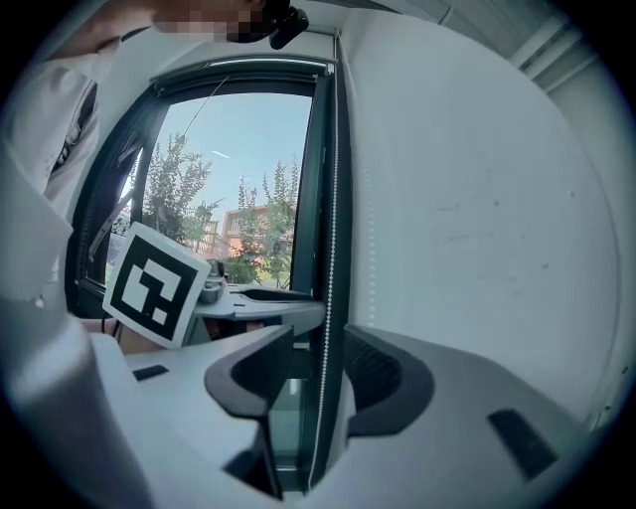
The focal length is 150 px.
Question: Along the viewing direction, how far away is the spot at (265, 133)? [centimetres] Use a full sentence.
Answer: The spot at (265, 133) has a depth from the camera of 41.8cm.

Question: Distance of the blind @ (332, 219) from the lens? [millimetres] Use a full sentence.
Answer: The distance between the lens and the blind @ (332, 219) is 227mm.

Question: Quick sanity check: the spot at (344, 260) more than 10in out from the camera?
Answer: No.

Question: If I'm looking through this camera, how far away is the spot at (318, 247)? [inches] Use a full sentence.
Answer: From the lens, the spot at (318, 247) is about 10.0in away.

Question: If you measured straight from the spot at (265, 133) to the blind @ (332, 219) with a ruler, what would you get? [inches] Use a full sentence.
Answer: The estimated distance from the blind @ (332, 219) to the spot at (265, 133) is 17.7in.

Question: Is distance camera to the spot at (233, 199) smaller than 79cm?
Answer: Yes.

